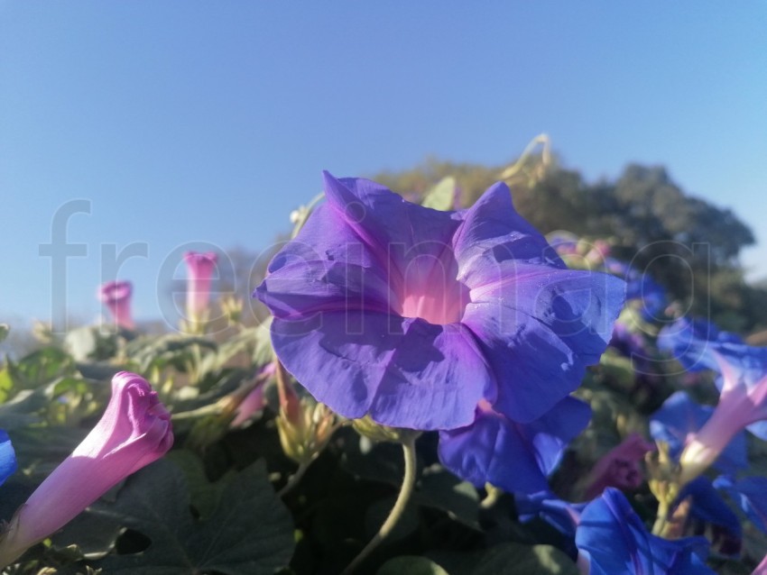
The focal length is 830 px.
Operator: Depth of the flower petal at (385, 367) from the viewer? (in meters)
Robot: 0.183
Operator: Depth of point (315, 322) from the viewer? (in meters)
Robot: 0.189
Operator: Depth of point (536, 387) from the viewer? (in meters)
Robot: 0.186
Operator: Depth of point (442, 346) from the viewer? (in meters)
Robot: 0.190
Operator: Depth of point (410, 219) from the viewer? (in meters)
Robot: 0.217
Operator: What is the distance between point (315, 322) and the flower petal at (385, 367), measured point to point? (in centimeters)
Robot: 1.9
